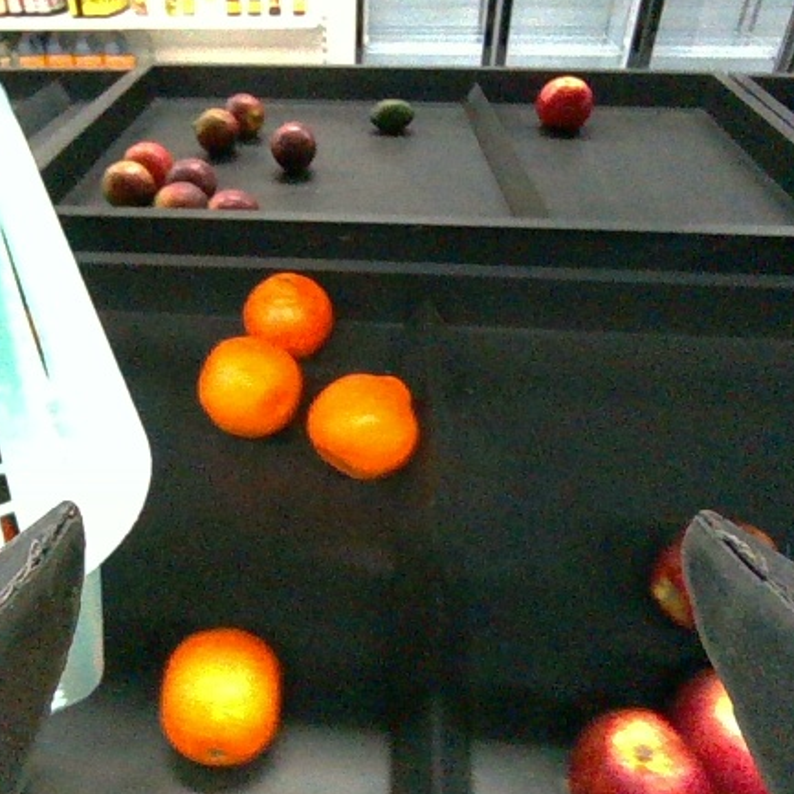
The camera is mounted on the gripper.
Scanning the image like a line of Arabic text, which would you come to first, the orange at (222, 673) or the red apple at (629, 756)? the red apple
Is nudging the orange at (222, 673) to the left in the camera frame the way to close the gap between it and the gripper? no
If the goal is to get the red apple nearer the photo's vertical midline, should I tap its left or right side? right
